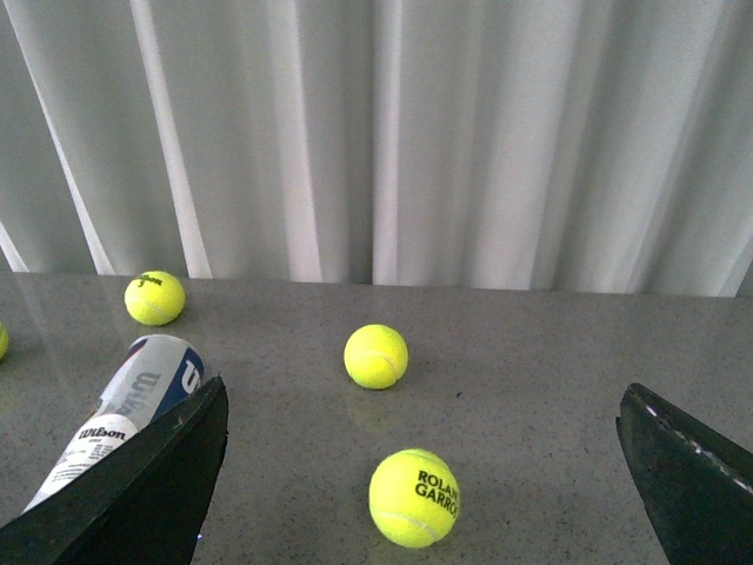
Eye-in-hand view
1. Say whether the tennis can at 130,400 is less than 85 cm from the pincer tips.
Yes
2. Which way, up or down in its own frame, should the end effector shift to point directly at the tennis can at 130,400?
Down
